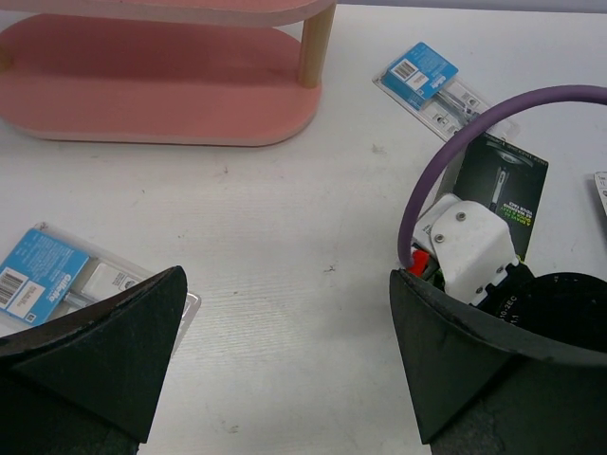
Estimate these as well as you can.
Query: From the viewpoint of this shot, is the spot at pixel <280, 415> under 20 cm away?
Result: no
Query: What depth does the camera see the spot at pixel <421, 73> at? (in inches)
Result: It's roughly 19.9 in from the lens.
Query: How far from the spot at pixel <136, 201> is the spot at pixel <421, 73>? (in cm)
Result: The distance is about 40.4 cm.
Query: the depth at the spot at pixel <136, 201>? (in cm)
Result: 41.9 cm, roughly.
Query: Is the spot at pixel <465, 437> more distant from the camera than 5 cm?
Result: yes
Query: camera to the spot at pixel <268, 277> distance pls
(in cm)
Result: The camera is 40.6 cm from the spot at pixel <268, 277>.
